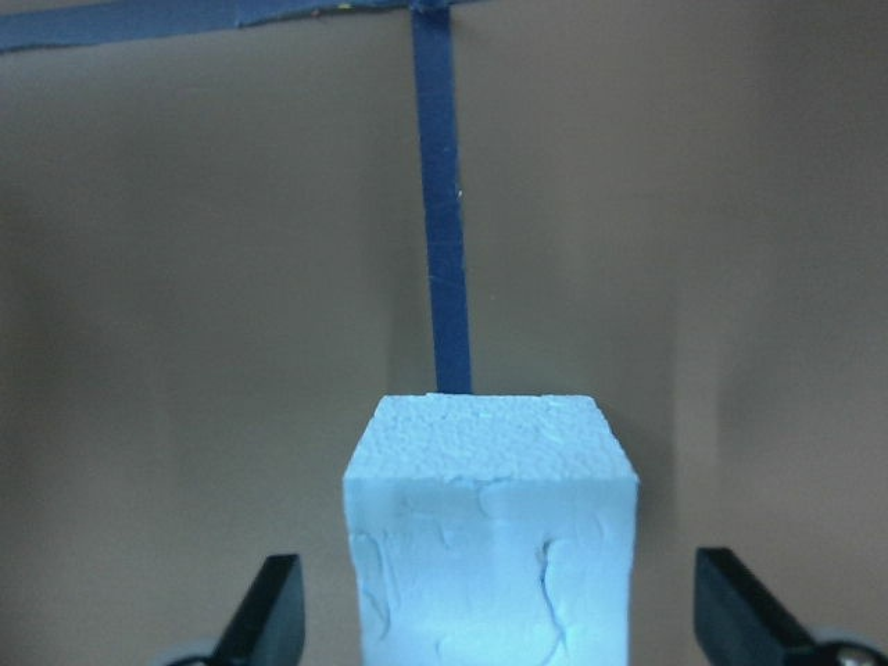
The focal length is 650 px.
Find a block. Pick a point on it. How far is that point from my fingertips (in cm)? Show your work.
Where the fingertips would meet: pixel (494, 565), depth ≈ 16.0 cm
Block: pixel (491, 502), depth ≈ 12.5 cm
Forward = object depth - fingertip depth = 12.5 - 16.0 = -3.5 cm
Right of the fingertips ≈ -0.3 cm
Down from the fingertips ≈ -2.5 cm
Distance = √(forward² + right² + down²) = √((-3.5)² + (-0.3)² + (-2.5)²) = 4.3 cm
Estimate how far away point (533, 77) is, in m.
0.164
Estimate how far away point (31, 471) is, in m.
0.196
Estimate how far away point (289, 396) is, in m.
0.186
